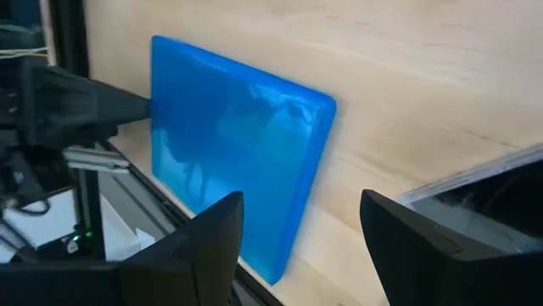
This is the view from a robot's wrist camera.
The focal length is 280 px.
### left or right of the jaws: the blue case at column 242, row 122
Left.

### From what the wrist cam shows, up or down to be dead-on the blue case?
Up.

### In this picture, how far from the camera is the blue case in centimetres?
Approx. 18.6 centimeters.

